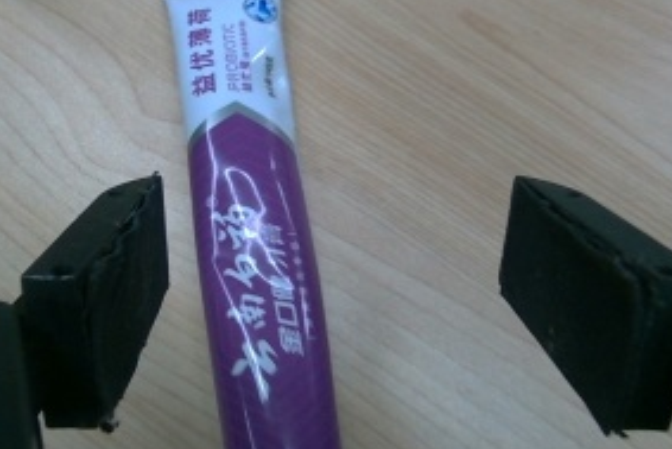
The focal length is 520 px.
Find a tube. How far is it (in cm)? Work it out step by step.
Location: (255, 248)
Endpoints: (195, 230), (306, 215)
Span in the image = √((306 − 195)² + (230 − 215)²) = 112 px
Actual span ≈ 3.3 cm
Depth = focal length × actual span / span in the image = 520 × 3.3 / 112 = 15.3 cm
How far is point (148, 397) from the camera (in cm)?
15.0
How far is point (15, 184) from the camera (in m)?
0.17
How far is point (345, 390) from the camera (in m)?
0.15
